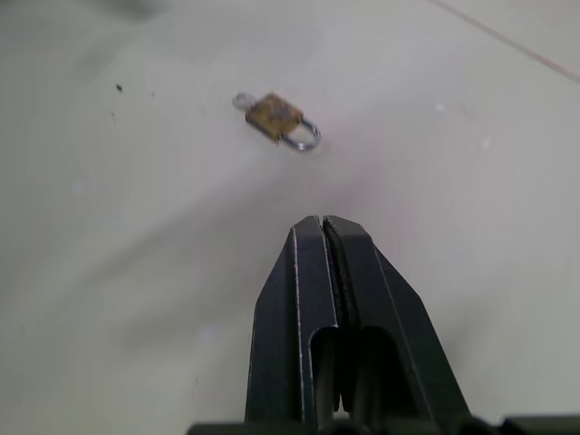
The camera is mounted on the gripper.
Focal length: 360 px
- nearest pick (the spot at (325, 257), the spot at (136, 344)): The spot at (325, 257)
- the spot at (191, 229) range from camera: 16 cm
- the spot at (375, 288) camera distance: 7 cm
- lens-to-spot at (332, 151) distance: 19 cm
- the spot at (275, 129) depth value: 19 cm
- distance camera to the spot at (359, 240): 8 cm
